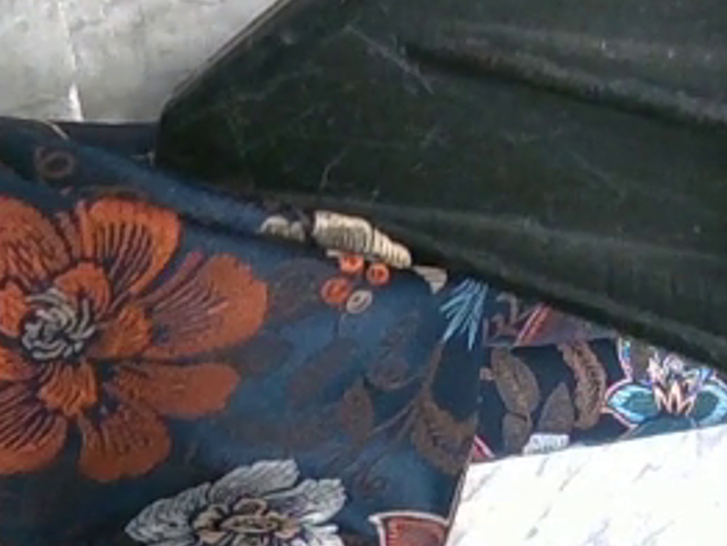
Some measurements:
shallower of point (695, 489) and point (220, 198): point (220, 198)
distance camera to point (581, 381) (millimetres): 192
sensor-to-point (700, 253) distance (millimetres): 115
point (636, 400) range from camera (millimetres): 201
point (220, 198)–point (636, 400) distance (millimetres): 116
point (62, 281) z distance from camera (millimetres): 103
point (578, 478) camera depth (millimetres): 209
